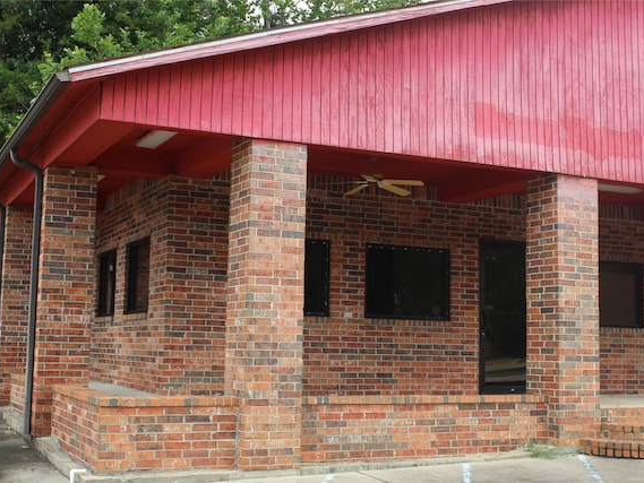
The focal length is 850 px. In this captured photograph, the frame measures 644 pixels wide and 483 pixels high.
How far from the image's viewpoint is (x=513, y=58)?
10.1m

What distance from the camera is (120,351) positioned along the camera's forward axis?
12.7 metres

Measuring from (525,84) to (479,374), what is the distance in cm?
460

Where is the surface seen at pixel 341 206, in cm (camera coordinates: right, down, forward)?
(27, -50, 1212)

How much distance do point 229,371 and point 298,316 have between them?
0.87 m

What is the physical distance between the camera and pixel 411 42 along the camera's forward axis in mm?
9462

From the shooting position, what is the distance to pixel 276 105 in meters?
8.64

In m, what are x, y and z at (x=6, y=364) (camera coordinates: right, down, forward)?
(-4.88, 1.91, 13.18)

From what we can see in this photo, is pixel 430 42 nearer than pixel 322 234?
Yes

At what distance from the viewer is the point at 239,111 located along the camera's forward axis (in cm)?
844

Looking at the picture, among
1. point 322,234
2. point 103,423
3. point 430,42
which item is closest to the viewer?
point 103,423

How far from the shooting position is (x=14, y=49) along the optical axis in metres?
27.4

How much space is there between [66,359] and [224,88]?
3862 millimetres

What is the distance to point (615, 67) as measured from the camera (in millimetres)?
10792

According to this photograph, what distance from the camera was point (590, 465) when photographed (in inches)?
357

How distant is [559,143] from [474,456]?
12.5ft

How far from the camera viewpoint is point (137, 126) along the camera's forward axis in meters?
8.19

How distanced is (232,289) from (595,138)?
16.3 ft

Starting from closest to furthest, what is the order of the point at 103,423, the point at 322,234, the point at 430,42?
the point at 103,423 → the point at 430,42 → the point at 322,234

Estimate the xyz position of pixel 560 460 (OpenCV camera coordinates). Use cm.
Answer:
(260, 239, 928)

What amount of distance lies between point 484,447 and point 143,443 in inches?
150

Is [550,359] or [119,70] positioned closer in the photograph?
[119,70]

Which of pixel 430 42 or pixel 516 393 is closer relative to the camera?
pixel 430 42
